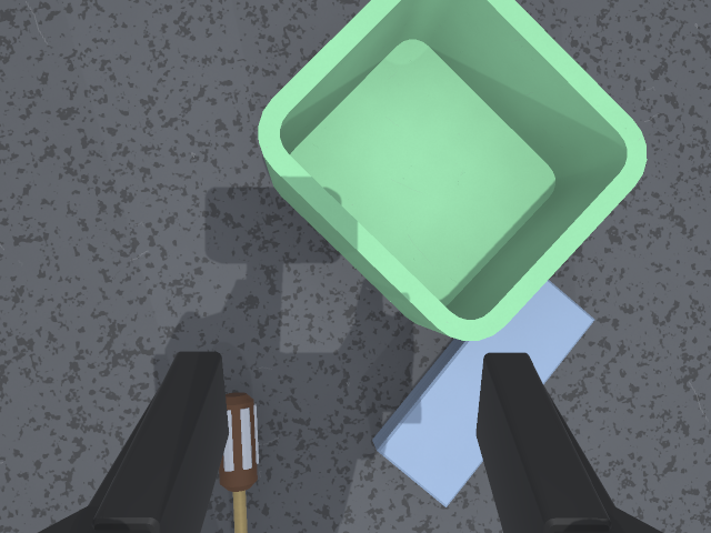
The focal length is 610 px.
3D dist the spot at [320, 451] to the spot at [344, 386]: 0.031 metres.
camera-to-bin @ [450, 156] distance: 0.286 metres.
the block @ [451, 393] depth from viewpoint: 0.266 metres.
